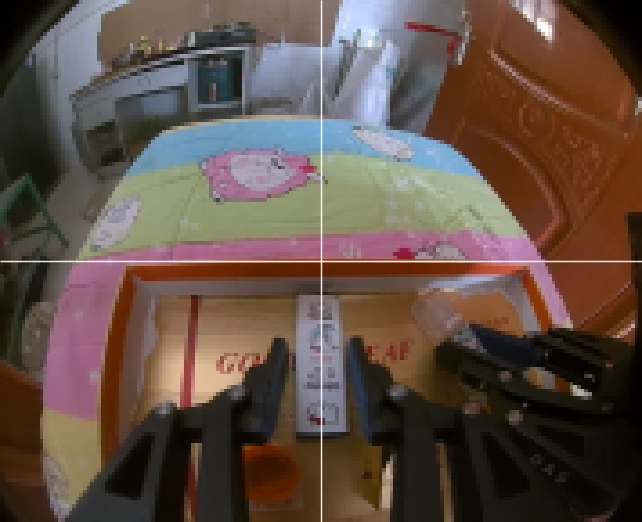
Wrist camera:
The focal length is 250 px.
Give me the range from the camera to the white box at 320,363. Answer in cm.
11.5
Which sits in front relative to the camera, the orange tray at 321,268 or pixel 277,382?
pixel 277,382
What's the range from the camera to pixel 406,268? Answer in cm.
14.2
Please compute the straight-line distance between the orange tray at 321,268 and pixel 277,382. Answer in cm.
6.6
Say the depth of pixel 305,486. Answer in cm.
8.9
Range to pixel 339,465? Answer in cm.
9.7
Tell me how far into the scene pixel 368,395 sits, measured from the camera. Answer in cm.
7.7
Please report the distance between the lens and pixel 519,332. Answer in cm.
15.3
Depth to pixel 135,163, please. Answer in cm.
22.8
